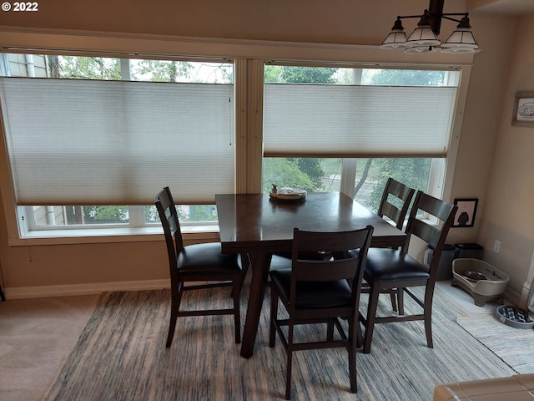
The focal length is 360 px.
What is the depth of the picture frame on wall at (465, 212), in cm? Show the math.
Edge pixels: (465, 198), (465, 227)
Actual size ~ 27.6 cm
Size in pixels = 227 - 198 = 29 px
Depth = focal length * actual size / size in pixels = 360 * 27.6 / 29 = 342.6 cm
